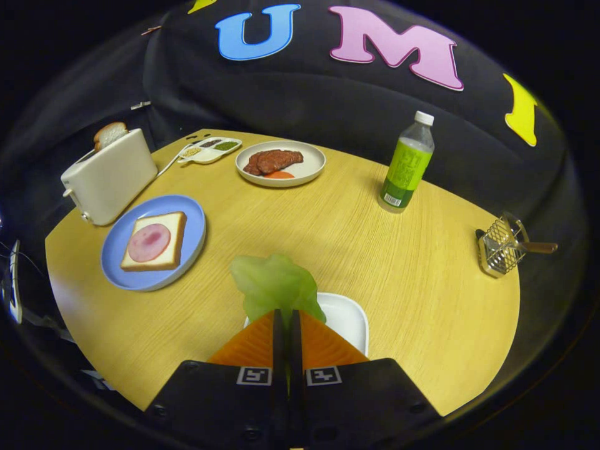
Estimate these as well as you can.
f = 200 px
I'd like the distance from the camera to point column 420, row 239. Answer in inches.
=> 11.9
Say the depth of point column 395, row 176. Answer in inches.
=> 12.2
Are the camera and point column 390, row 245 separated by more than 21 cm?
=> Yes
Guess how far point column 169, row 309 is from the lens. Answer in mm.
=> 201
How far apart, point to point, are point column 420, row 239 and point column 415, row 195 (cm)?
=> 14.9
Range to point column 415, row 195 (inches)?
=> 15.8
